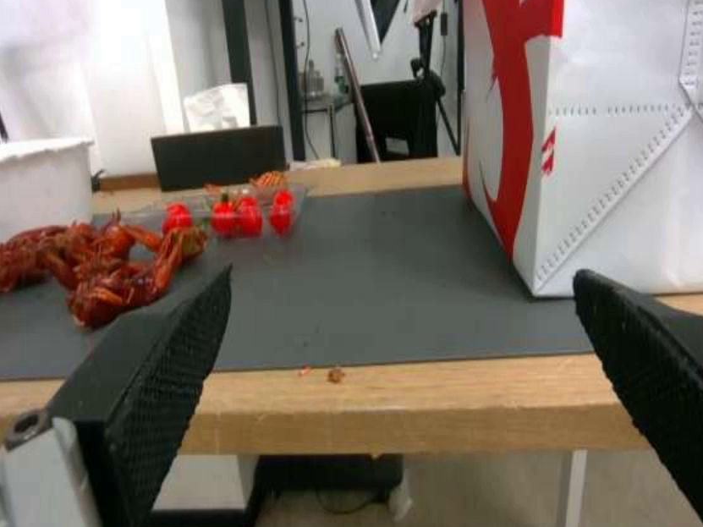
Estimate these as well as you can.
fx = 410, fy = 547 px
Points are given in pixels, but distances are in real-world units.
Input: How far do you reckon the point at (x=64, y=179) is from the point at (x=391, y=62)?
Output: Roughly 255.2 centimetres.
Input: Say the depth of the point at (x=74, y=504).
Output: Looks like 6.4 centimetres.
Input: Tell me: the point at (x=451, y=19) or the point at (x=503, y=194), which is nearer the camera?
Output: The point at (x=503, y=194).
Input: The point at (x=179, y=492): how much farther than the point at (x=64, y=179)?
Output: 62.2 centimetres more distance.
